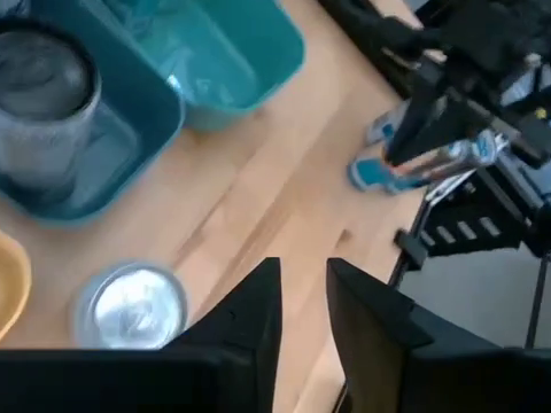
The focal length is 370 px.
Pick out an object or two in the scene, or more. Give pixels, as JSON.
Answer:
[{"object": "silver-and-blue soda can", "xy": [131, 309]}]

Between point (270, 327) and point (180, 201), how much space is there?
298 mm

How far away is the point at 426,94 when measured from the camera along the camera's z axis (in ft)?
1.059

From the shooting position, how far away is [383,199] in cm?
50.4

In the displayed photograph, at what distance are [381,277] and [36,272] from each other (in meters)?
0.372

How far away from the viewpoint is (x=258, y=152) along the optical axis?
415mm

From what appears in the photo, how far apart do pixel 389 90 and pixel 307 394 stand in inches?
17.16

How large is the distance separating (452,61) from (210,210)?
25.3 cm

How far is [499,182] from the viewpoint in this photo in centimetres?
66.9

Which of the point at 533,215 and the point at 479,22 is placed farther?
the point at 533,215

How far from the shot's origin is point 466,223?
2.328 feet

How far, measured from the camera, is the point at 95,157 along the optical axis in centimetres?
32.0

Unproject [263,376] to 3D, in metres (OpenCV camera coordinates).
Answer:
(-0.002, 0.030, 0.066)

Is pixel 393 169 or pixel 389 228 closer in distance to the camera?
pixel 393 169

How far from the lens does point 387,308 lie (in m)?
0.072

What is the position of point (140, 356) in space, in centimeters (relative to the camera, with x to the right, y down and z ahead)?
(-1.3, 1.4, 3.4)

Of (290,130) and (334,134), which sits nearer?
(290,130)

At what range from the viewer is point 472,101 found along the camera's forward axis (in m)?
0.310
